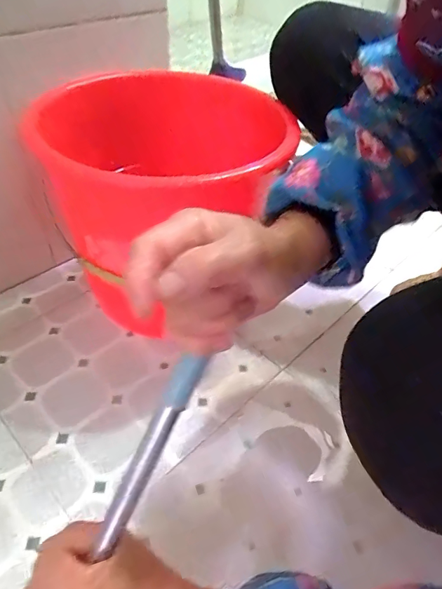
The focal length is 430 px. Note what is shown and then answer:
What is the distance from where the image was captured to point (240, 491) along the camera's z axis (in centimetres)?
45.3

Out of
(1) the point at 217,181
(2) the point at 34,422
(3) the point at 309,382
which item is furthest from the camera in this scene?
(3) the point at 309,382

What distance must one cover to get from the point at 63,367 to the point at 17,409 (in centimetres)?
7.1

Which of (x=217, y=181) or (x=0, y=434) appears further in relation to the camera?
(x=0, y=434)

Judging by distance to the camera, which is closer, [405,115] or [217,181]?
[405,115]

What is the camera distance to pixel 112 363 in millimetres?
547

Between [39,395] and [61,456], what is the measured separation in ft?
0.277

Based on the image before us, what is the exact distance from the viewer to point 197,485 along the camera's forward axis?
45.2 cm

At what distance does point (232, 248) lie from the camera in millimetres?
228

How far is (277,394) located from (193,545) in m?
0.199

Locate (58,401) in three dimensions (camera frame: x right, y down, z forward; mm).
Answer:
(-192, 126, 504)

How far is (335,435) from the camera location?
1.632 feet

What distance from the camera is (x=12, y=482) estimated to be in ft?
1.428

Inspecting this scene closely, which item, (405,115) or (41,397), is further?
(41,397)

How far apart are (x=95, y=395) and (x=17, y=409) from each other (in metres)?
0.086

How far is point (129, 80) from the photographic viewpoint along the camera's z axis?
1.721 ft

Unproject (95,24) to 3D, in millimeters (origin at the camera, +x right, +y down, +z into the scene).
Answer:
(-151, -324, 511)

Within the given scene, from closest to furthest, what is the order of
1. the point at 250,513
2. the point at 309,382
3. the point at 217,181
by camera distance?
the point at 217,181 < the point at 250,513 < the point at 309,382

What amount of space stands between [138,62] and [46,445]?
1.939 feet

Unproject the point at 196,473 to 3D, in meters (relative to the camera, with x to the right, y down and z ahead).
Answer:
(-0.027, 0.194, 0.461)

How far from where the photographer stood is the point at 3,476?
43.8 centimetres

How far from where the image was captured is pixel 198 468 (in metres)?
0.466

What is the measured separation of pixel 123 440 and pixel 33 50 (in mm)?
468
